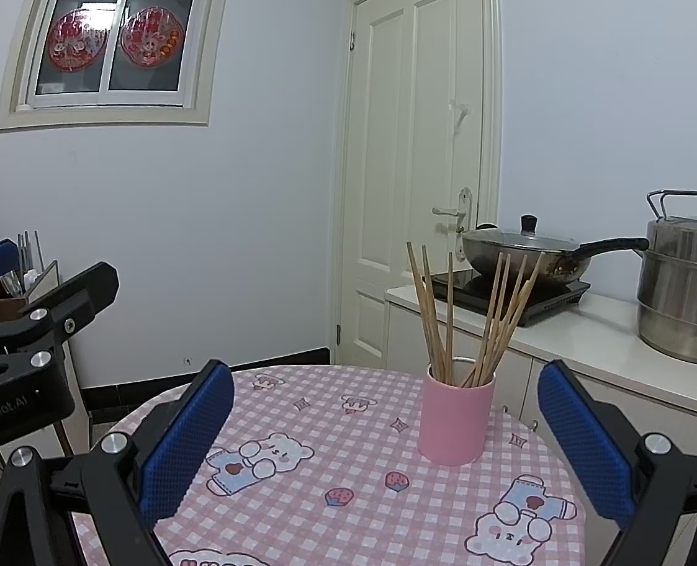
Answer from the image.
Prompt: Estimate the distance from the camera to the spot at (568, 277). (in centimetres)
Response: Roughly 70.3 centimeters

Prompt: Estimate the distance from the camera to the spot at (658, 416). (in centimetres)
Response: Roughly 39.1 centimeters

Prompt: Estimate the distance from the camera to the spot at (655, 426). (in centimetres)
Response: Roughly 39.5 centimeters

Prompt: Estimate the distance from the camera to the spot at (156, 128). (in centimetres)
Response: Roughly 142.1 centimeters

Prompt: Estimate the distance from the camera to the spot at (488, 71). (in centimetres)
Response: Roughly 107.4 centimeters

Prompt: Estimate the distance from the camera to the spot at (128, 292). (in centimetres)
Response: Roughly 151.4 centimeters

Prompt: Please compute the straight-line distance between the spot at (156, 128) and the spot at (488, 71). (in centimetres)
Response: Roughly 135.1 centimeters

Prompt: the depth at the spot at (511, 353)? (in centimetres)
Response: Roughly 61.3 centimeters

